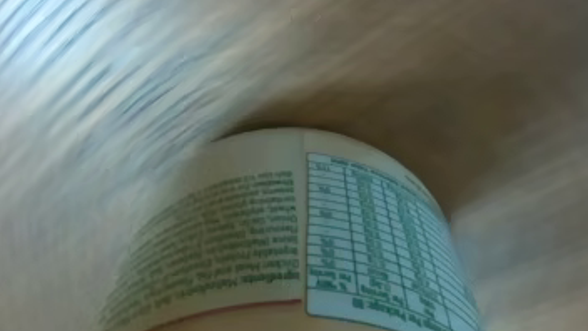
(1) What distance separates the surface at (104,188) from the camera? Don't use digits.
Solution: Thirteen centimetres
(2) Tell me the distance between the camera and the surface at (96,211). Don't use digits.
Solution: Thirteen centimetres
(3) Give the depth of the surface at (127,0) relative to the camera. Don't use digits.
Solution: Eleven centimetres
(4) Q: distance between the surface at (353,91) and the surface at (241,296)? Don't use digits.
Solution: Five centimetres
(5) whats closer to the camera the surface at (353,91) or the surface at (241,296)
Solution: The surface at (241,296)
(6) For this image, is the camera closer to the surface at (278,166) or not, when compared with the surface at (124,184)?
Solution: Yep
